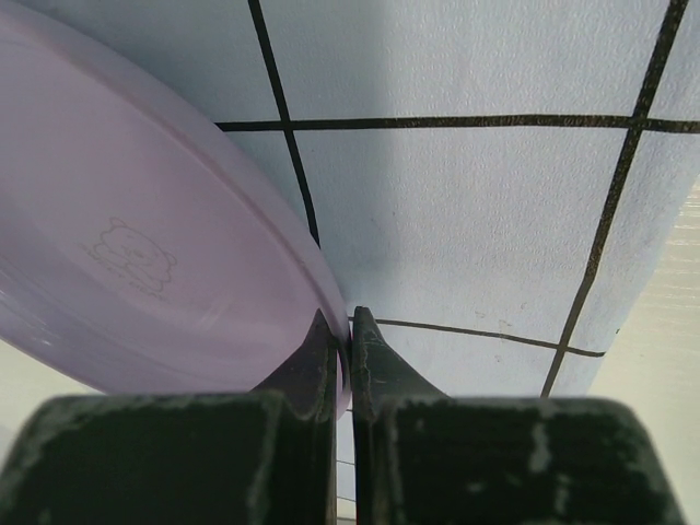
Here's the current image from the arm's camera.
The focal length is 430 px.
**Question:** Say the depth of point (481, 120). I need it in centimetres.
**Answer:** 9.9 centimeters.

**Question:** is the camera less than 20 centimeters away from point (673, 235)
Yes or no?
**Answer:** Yes.

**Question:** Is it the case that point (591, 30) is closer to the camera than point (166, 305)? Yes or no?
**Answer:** Yes.

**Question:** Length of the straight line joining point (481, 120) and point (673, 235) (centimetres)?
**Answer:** 5.9 centimeters.

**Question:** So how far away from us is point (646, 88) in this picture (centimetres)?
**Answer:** 8.6 centimeters.

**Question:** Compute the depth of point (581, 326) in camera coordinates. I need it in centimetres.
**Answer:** 14.0 centimeters.

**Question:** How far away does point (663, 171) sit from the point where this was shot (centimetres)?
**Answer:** 9.7 centimeters.

